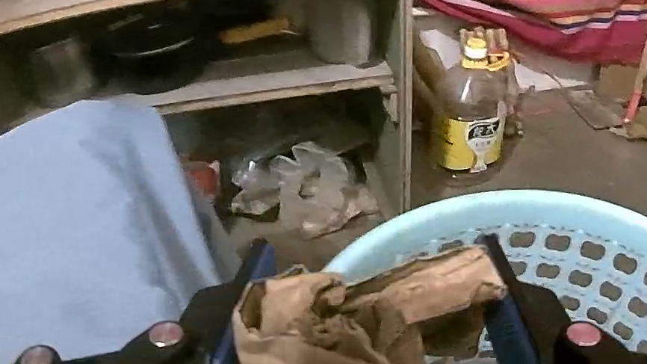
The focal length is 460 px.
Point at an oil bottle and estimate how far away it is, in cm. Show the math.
Location: (472, 98)
Edge pixels: (463, 183), (477, 35)
Apparent size = sqrt((477 - 463)^2 + (183 - 35)^2) = 149 px
Physical size: about 34.8 cm
Distance from the camera = focal length * physical size / apparent size = 460 * 34.8 / 149 = 107.4 cm
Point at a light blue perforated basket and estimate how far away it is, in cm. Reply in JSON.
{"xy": [625, 273], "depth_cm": 24.9}
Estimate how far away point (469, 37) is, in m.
1.037
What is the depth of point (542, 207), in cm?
26.2
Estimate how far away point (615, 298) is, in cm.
25.7
